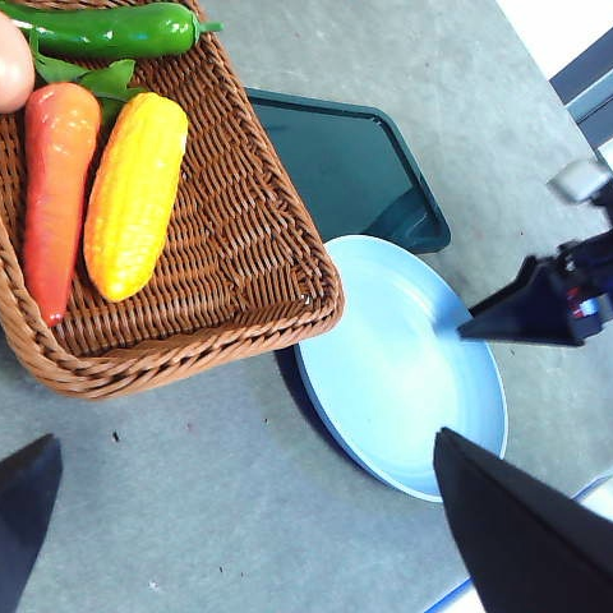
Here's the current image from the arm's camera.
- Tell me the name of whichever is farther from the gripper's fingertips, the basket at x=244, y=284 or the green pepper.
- The green pepper
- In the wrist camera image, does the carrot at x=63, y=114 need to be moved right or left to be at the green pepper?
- Right
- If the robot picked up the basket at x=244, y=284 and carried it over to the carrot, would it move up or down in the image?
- Up
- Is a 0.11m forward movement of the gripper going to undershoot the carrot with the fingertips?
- Yes
